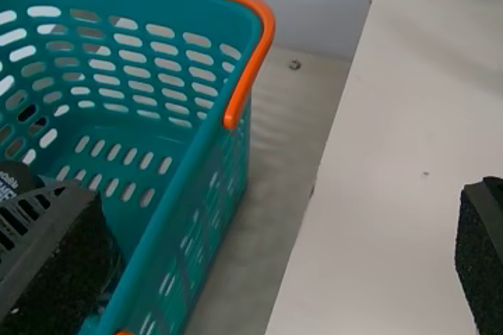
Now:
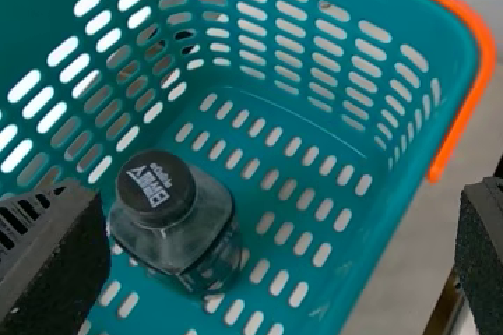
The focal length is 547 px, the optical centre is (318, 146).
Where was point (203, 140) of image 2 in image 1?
[81, 176]
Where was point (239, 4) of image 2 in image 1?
[84, 45]
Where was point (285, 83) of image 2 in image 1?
[146, 110]
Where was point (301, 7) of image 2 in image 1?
[134, 35]
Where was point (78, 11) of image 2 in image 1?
out of view
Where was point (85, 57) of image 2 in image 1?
out of view
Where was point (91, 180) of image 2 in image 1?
out of view
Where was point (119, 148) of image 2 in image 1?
out of view
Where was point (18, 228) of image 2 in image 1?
on the gripper
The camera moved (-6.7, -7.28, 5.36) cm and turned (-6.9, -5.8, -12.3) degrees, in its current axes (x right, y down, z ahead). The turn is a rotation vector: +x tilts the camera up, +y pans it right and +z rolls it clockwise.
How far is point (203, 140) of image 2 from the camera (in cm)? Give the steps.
Same point in image 1: (81, 176)
Lens distortion: small
Corrected for the turn = (81, 176) rotated by (6.9, 5.8, 12.3) degrees = (149, 67)
Parallax in y = 67 − 140 = -73 px
Pixels from centre = 67 − 146 = -79 px
Depth = (focal length × move down − pixels from centre × move ahead) ÷ parallax = (547 × (-7.28) − (-79) × 5.36) ÷ (-73) = (-3982.16 − (-423.44)) ÷ (-73) = -3558.72 ÷ (-73) = 48.7 cm
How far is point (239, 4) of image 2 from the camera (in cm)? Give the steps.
Same point in image 1: (84, 45)
Lens distortion: small
Corrected for the turn = (84, 45) rotated by (6.9, 5.8, 12.3) degrees = (173, -62)
Parallax in x = 173 − 239 = -66 px
Pixels from centre = 173 − 318 = -145 px
Depth = (focal length × move right − pixels from centre × move ahead) ÷ parallax = (547 × (-6.7) − (-145) × 5.36) ÷ (-66) = (-3664.9 − (-777.2)) ÷ (-66) = -2887.7 ÷ (-66) = 43.8 cm
